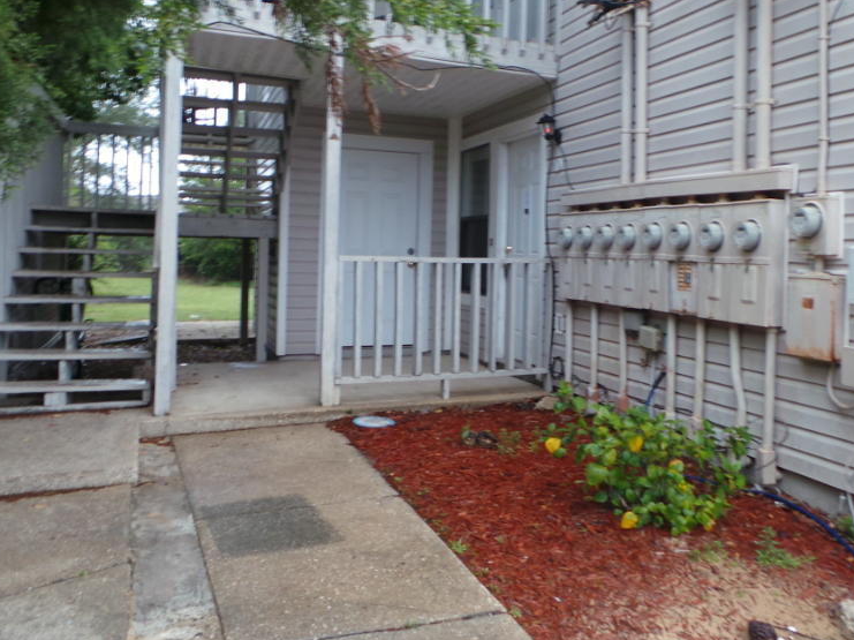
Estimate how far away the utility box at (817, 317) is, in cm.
369.1
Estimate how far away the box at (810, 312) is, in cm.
369.1
